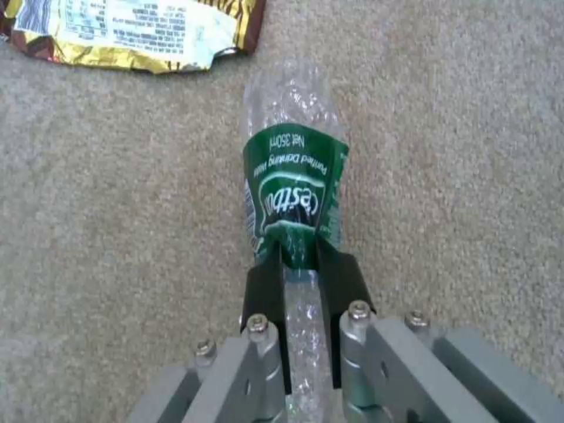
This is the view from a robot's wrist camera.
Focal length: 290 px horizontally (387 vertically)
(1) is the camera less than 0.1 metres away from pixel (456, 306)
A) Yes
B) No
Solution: B)
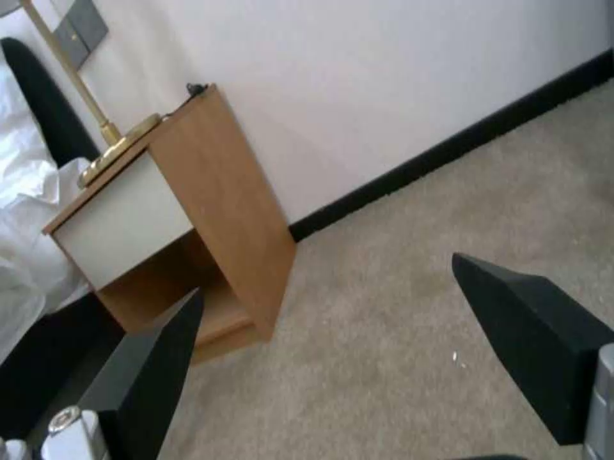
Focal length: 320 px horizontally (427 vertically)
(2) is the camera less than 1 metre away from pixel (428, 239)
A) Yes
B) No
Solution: A)
